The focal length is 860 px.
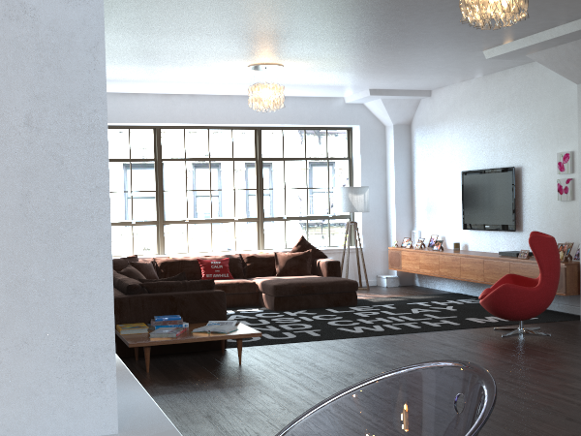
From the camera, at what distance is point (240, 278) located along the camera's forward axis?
11.9 metres

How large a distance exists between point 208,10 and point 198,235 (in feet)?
20.6

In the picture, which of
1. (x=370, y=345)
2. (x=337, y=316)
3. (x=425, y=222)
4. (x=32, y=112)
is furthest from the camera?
(x=425, y=222)

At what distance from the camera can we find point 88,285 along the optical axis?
6.02ft

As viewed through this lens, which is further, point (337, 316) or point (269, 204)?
point (269, 204)

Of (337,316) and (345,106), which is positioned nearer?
(337,316)

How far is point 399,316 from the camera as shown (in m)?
9.91

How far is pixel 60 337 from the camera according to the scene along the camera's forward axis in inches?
71.5

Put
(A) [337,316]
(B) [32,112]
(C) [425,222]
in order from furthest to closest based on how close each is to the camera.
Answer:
(C) [425,222]
(A) [337,316]
(B) [32,112]

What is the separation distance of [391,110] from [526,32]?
15.7 ft

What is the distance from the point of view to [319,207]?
13764 mm

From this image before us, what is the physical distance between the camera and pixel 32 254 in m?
1.80

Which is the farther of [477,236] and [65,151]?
[477,236]

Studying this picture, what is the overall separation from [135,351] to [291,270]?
4510mm

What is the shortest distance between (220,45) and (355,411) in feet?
24.4

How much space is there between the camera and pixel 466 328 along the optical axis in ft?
29.0

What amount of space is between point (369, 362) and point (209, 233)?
6.47m

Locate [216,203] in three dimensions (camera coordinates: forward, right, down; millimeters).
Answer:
(13239, -1133, -214)

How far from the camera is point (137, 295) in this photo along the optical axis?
7.84m

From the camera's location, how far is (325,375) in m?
6.67

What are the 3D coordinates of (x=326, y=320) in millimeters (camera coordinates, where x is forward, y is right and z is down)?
(9774, 416, 1167)

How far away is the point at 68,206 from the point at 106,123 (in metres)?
0.19

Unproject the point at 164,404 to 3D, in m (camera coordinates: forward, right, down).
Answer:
(5.87, -0.86, 1.27)
